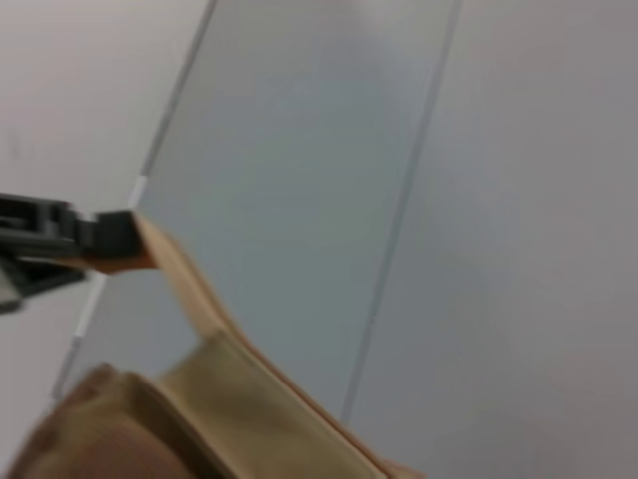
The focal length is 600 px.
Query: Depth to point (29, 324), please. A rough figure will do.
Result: Its depth is about 30 inches.
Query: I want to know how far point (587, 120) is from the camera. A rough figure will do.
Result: 21 inches, roughly.
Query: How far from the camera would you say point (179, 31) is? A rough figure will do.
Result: It's 34 inches away.
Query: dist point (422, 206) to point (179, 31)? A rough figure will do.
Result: About 19 inches, straight-line.
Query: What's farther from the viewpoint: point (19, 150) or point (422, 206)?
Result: Point (19, 150) is the more distant one.
